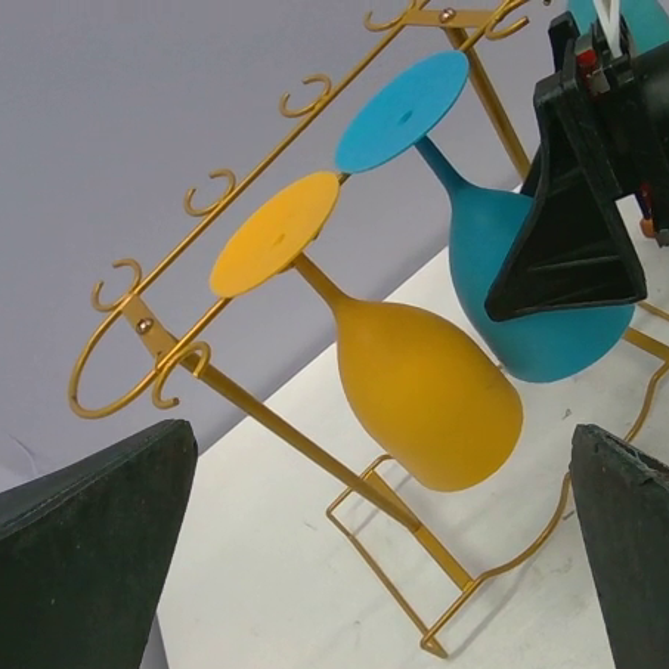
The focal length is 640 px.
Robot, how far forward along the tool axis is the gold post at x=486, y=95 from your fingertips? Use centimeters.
27.9
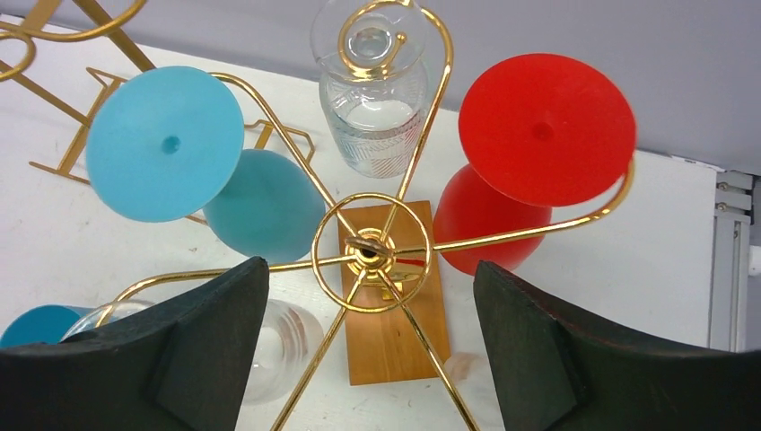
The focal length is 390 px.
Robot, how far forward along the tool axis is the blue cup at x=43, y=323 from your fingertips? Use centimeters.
7.1
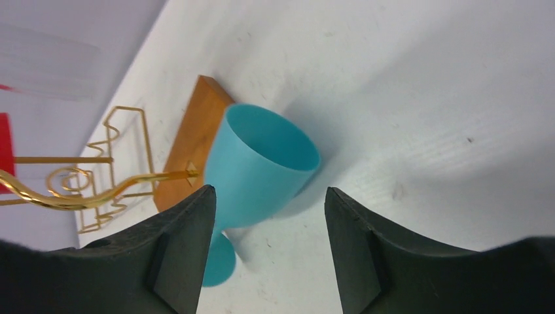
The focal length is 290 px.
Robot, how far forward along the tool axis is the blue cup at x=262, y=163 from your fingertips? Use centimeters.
3.8
